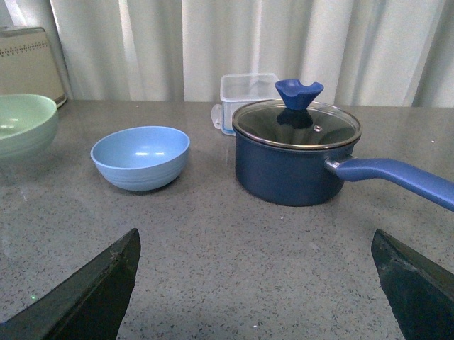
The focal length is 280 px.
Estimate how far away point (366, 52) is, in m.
0.689
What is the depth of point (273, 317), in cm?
23.8
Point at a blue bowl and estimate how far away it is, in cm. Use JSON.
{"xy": [140, 159], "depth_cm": 44.9}
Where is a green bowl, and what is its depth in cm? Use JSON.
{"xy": [29, 116], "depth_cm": 44.4}
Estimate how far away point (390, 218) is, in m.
0.348
